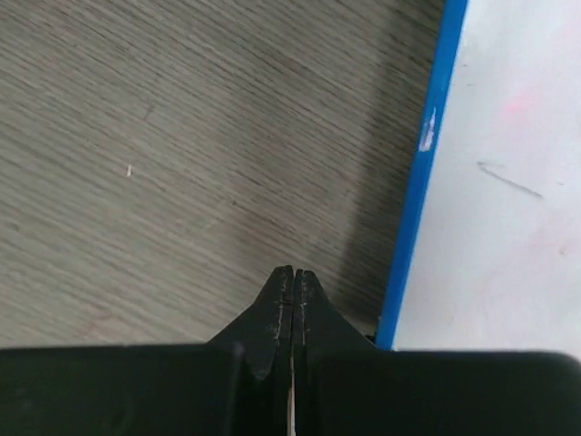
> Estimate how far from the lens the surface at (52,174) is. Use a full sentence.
The range from the camera to the surface at (52,174) is 0.164 metres.
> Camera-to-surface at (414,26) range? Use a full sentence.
The surface at (414,26) lies at roughly 0.151 metres from the camera.
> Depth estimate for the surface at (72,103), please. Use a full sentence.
The image puts the surface at (72,103) at a depth of 0.158 metres.
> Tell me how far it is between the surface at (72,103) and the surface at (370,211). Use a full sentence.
The Euclidean distance from the surface at (72,103) to the surface at (370,211) measures 0.109 metres.
